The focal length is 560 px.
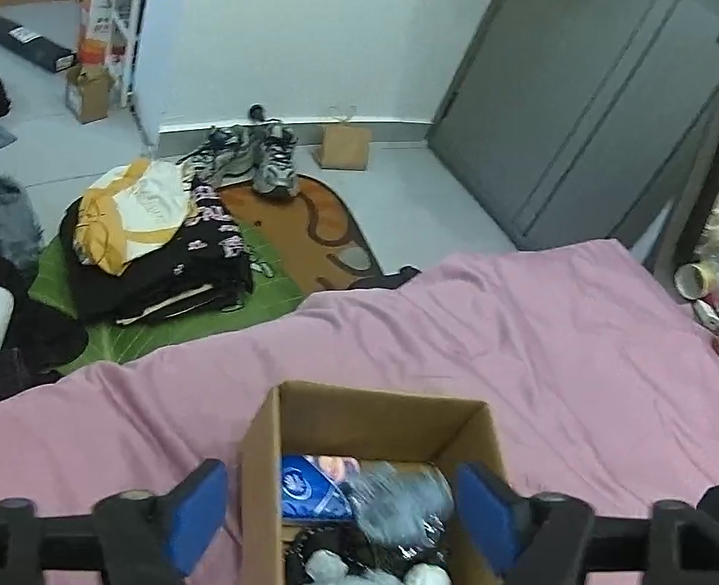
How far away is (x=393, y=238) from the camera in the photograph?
140.2cm

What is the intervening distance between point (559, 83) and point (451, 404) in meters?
1.287

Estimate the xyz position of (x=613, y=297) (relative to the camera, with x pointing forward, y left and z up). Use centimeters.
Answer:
(69.2, -34.1, -0.2)

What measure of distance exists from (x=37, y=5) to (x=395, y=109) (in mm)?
1473

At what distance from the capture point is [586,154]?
1354mm

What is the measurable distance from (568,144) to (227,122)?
897 mm

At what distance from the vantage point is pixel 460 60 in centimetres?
160.6

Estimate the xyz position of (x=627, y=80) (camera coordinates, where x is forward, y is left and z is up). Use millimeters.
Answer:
(1205, -670, 541)

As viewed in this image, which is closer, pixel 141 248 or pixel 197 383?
pixel 197 383

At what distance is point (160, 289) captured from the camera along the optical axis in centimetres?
90.6

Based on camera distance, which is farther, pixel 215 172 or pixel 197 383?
pixel 215 172

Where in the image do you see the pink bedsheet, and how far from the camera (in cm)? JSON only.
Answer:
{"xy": [575, 363], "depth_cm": 57.5}

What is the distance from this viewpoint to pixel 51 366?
31.67 inches

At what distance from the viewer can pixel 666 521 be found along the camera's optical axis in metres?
0.080

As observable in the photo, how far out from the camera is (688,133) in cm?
110.9

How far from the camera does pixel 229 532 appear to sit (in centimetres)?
34.5

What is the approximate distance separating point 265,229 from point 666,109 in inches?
39.45

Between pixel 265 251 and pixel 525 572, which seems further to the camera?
pixel 265 251
